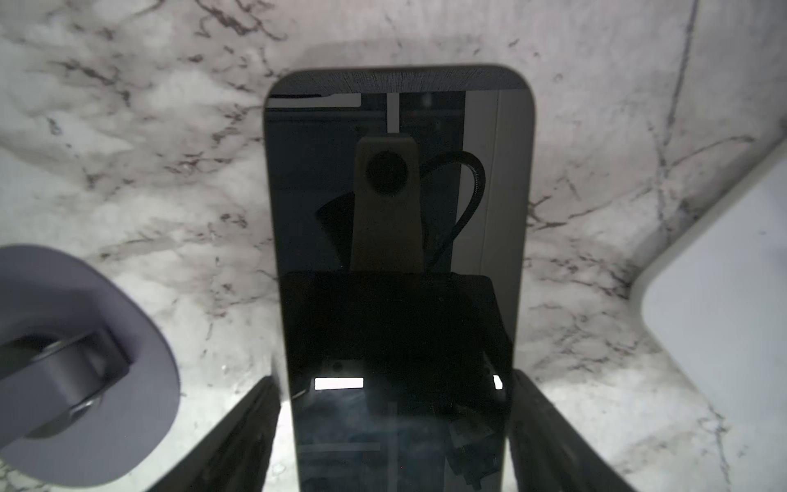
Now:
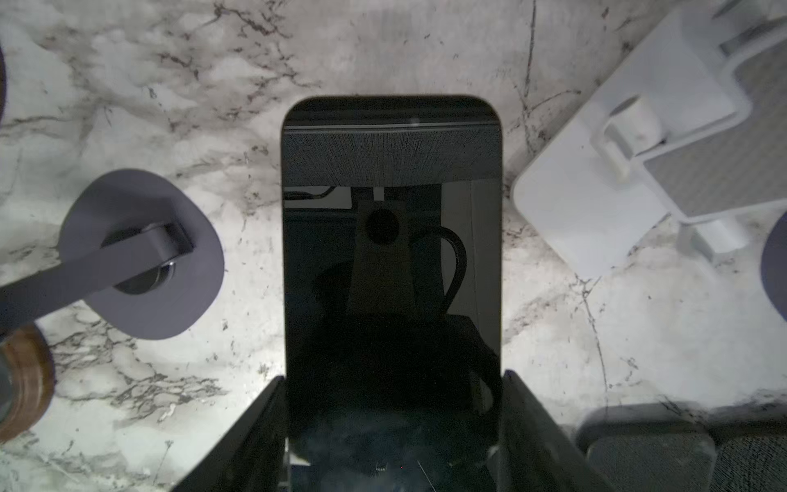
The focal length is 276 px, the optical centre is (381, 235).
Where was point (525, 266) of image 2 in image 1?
[636, 393]
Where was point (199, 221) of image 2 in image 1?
[139, 325]
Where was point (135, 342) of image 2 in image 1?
[50, 489]
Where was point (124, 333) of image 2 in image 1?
[32, 478]
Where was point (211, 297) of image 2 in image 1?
[161, 431]
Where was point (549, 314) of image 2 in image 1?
[663, 459]
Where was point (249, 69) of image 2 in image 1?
[214, 91]
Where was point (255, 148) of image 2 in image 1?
[225, 217]
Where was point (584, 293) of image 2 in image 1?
[720, 431]
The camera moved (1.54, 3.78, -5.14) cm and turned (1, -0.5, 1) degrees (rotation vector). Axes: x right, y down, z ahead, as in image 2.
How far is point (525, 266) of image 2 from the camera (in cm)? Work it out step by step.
Match in image 1: (636, 393)
Lens distortion: small, but non-square pixels can throw off triangulation
Estimated depth ≈ 14.8 cm
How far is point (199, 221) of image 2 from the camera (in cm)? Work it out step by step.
Match in image 1: (139, 325)
Lens distortion: small
Corrected for the turn = (139, 325) rotated by (-1, 0.5, -1) degrees = (143, 334)
Disparity in y = 334 - 221 = 113 px
Pixels from centre = 334 - 235 = 99 px
Depth = (focal length * move down - pixels from centre * move ahead) / disparity = (276 * 3.78 - 99 * (-5.14)) / 113 = (1043.28 - (-508.86)) / 113 = 1552.14 / 113 = 13.7 cm
